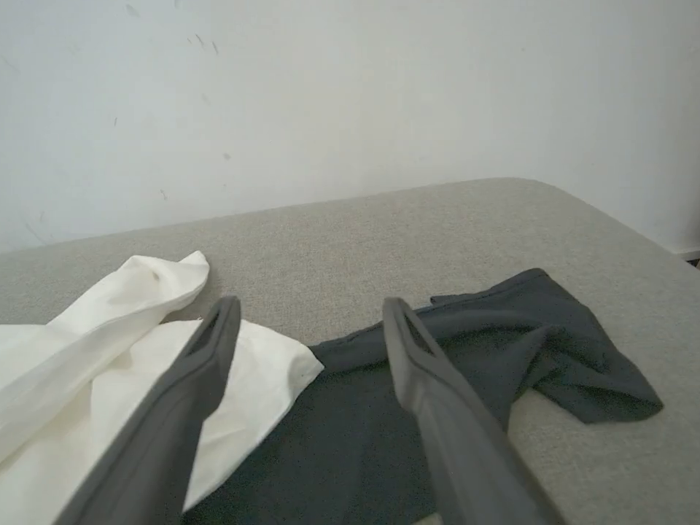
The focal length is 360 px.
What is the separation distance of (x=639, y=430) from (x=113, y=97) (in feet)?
2.152

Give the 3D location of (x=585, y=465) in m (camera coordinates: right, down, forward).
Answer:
(0.113, 0.098, 0.181)

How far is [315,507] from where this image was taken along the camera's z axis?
0.163 meters

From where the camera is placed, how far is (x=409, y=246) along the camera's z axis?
1.114ft

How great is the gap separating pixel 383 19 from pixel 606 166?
1.491 ft

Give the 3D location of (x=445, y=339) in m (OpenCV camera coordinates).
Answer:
(0.057, 0.047, 0.226)

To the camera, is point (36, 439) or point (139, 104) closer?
point (36, 439)

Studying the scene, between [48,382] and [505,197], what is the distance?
1.450ft

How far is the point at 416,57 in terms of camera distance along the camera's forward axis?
1.684ft

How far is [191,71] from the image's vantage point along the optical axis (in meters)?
0.481

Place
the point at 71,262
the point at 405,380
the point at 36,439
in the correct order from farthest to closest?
the point at 71,262 > the point at 36,439 > the point at 405,380

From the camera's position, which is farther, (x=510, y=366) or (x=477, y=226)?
(x=477, y=226)

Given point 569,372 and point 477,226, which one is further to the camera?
point 477,226

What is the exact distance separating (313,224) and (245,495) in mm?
273

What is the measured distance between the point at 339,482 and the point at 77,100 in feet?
1.979

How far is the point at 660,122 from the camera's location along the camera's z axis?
0.618 metres

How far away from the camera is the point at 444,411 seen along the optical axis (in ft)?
0.238

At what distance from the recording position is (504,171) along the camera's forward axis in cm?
62.8

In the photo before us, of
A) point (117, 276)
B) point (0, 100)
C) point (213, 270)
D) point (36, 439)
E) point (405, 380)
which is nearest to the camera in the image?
point (405, 380)

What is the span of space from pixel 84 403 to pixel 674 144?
87.9cm

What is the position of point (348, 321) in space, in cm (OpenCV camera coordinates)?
(-0.2, 4.3, 25.9)

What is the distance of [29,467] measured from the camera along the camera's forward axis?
0.516ft

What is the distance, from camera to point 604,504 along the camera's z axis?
0.550 ft
